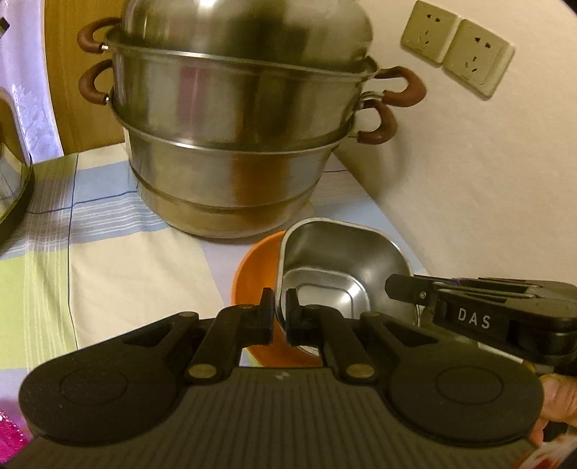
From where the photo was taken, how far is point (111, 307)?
23.4cm

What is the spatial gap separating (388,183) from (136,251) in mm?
390

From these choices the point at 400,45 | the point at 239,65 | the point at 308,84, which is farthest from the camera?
the point at 400,45

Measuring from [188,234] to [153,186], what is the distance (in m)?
0.08

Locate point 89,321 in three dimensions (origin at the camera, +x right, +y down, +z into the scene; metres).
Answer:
(-0.199, 0.097, 0.216)

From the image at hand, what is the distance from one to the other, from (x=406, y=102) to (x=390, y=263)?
0.522 feet

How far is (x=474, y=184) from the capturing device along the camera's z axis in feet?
0.93

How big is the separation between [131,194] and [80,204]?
81 mm

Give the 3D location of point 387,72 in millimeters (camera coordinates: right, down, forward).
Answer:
(131, -190, 271)

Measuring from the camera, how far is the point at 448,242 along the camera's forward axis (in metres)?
0.34

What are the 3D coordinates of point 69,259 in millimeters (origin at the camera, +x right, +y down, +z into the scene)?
(-253, 37, 249)

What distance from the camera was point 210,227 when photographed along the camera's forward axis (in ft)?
0.91

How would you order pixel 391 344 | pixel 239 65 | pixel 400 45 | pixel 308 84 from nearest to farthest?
1. pixel 391 344
2. pixel 239 65
3. pixel 308 84
4. pixel 400 45

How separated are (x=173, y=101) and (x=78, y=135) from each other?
1.054ft

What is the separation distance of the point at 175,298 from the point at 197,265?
0.05 m

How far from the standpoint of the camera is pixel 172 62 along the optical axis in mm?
143

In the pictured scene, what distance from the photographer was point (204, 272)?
291 millimetres

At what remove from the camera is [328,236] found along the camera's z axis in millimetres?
209

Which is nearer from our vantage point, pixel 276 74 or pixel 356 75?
pixel 276 74

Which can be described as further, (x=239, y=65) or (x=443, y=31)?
(x=443, y=31)

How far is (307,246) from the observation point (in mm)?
212

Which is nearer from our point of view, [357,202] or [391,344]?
[391,344]

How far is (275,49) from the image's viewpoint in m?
0.16
